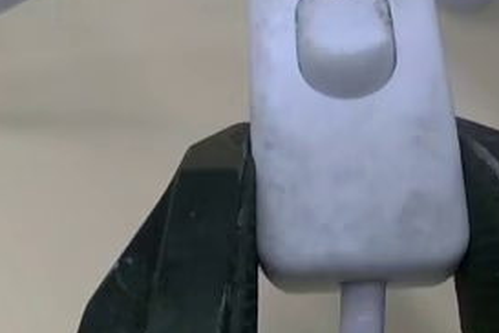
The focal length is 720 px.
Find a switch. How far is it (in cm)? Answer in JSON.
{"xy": [353, 79], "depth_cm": 8.3}
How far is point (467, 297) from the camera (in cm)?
7.9
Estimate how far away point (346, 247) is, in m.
0.078
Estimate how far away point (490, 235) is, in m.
0.074
